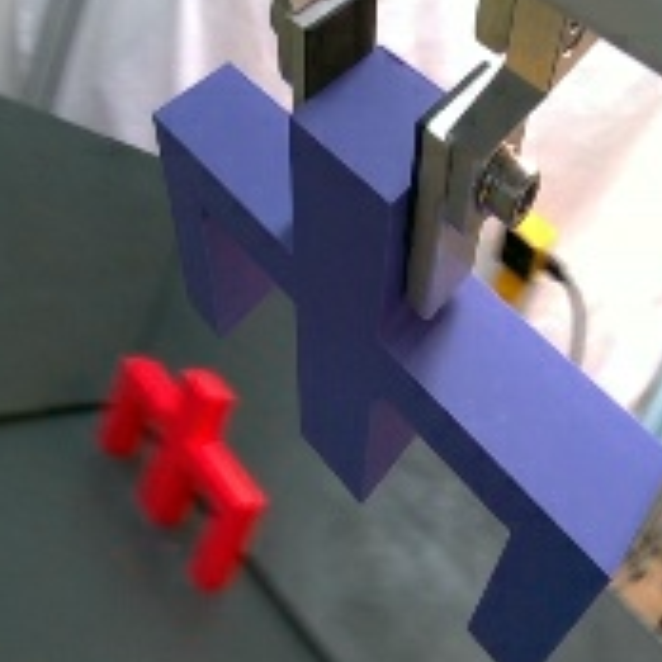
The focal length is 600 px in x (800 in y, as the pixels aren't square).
Work out how far point (348, 660) is from the camera's viewpoint. [cm]
48.7

what depth is point (283, 492) at
[cm]
55.4

camera to point (66, 1) distance pls
[cm]
89.9

Which one is farther, camera-wise: point (233, 169) or point (313, 606)?
point (313, 606)

Camera-to-point (89, 515) range (cm)?
46.8

Depth estimate for point (298, 195), please. [cm]
14.0

